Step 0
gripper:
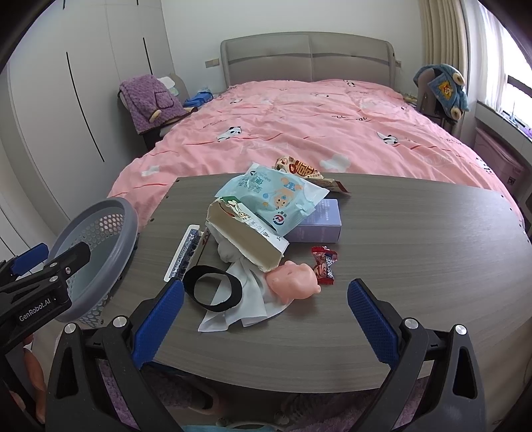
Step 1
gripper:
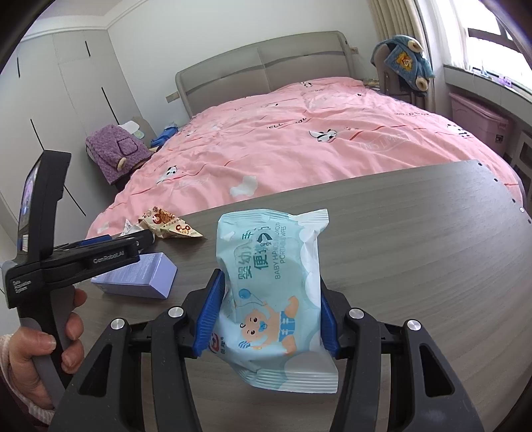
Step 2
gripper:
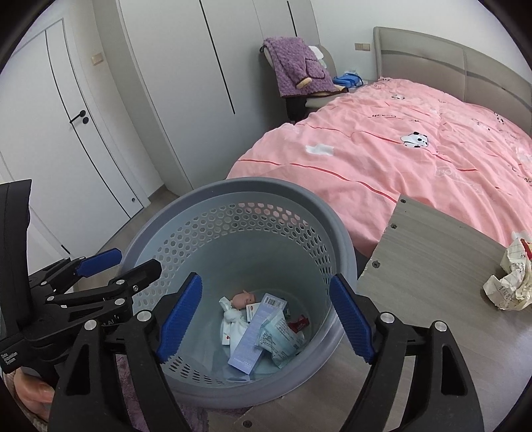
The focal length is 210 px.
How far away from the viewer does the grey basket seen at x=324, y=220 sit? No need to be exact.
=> 0.19 m
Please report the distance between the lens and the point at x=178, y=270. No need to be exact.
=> 0.29 m
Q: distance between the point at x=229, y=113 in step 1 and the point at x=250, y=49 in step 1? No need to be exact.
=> 0.95 m
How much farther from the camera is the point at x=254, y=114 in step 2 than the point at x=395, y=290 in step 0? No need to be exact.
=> 1.21 m
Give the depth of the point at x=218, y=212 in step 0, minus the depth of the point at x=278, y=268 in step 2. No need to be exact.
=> -0.16 m
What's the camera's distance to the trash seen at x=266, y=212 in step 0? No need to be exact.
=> 0.21 m
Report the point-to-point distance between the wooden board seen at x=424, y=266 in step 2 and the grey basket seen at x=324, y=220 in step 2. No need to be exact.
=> 0.12 m
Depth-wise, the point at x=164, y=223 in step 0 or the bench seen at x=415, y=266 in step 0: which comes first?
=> The bench seen at x=415, y=266 in step 0
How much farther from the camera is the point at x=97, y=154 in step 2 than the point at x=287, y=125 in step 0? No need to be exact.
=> 0.41 m
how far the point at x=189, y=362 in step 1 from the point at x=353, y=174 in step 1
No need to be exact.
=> 0.40 m
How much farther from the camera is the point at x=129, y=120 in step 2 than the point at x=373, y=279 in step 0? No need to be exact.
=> 0.96 m
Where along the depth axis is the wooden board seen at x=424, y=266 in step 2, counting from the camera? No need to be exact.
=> 0.15 m
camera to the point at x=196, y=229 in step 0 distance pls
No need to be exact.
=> 0.25 m
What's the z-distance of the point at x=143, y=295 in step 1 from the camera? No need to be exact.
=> 0.20 m
